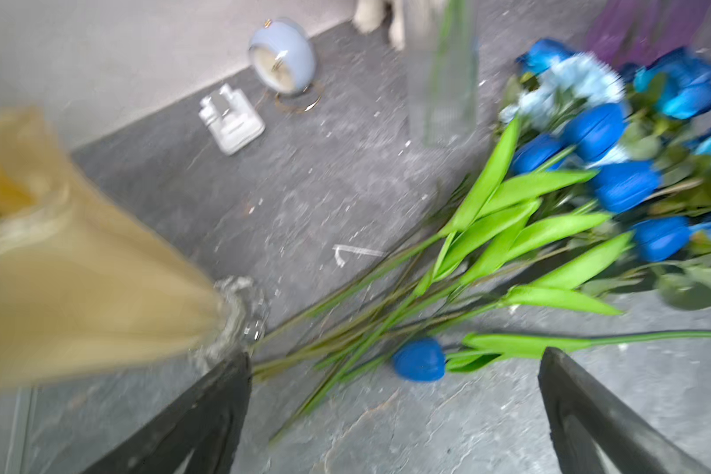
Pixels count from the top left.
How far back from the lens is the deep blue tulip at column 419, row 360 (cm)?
24.7 centimetres
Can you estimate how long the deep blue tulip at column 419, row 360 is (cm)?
4.4 centimetres
